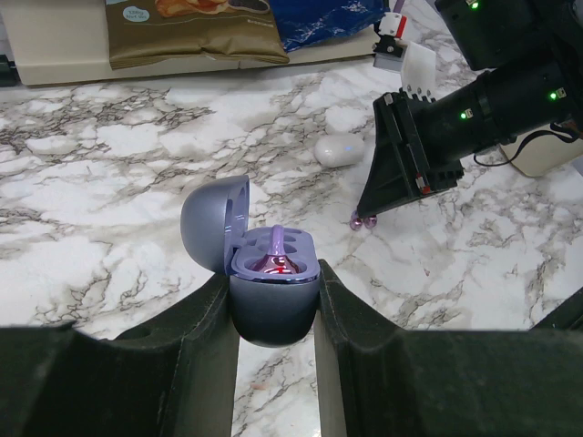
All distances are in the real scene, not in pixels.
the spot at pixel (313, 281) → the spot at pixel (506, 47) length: 23.8 centimetres
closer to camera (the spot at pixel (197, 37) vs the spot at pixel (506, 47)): the spot at pixel (506, 47)
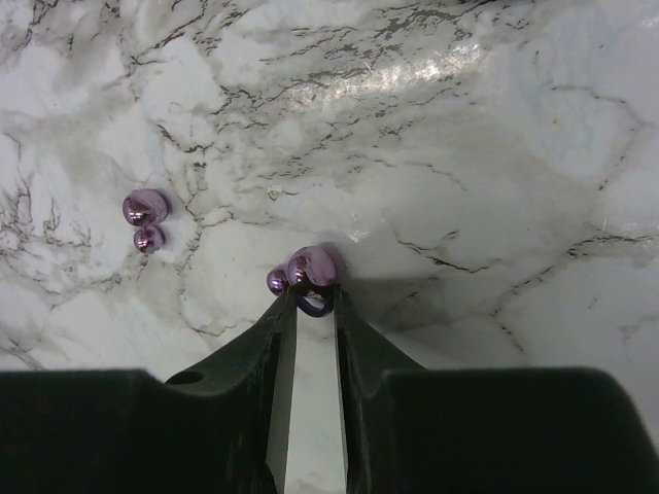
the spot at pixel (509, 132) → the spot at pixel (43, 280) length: 29.4 centimetres
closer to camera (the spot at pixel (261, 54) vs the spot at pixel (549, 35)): the spot at pixel (549, 35)
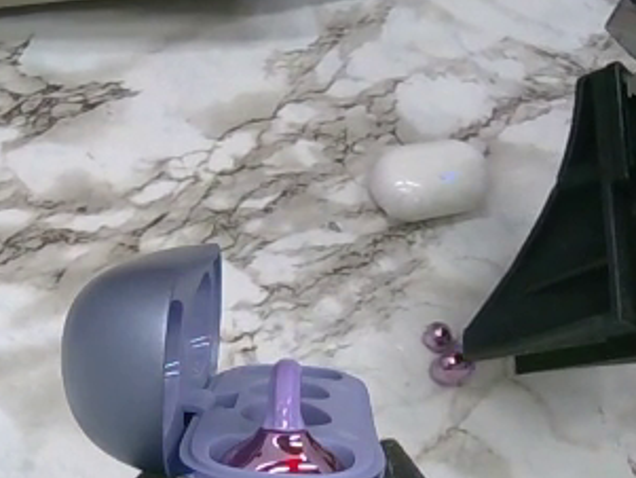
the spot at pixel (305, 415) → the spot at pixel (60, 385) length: 22.2 centimetres
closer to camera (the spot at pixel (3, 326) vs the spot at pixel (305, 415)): the spot at pixel (305, 415)
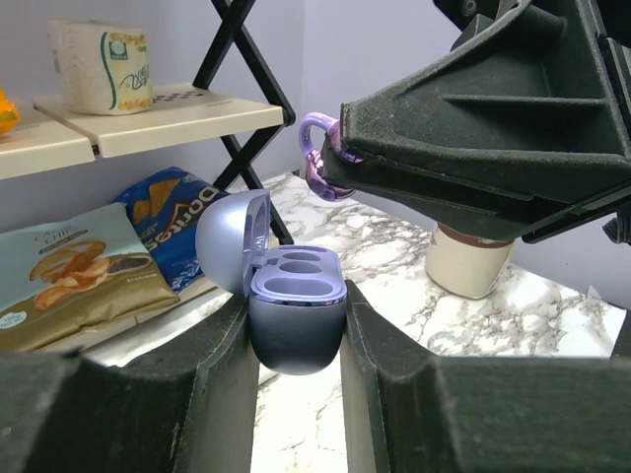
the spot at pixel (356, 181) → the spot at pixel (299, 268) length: 3.4 centimetres
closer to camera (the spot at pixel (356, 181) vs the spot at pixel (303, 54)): the spot at pixel (356, 181)
